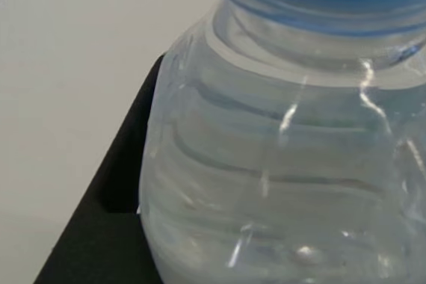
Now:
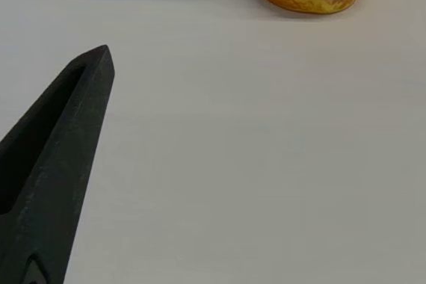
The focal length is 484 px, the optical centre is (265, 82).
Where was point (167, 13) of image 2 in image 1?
out of view
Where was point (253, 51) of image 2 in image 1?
out of view
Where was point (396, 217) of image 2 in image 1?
out of view
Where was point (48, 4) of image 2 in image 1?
out of view
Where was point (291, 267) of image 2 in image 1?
out of view
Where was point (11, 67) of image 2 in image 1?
out of view
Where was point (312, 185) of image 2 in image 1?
out of view
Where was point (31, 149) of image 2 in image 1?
on the gripper
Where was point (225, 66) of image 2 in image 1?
out of view
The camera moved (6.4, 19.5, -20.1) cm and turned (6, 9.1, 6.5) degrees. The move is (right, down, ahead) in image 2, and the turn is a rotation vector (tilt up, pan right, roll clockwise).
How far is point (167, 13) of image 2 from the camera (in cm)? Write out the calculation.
Same point in image 1: out of view, so can't triangulate
Depth ~ 31.7 cm
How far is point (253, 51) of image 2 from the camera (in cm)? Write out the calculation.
Same point in image 1: out of view, so can't triangulate
Depth ~ 28.7 cm
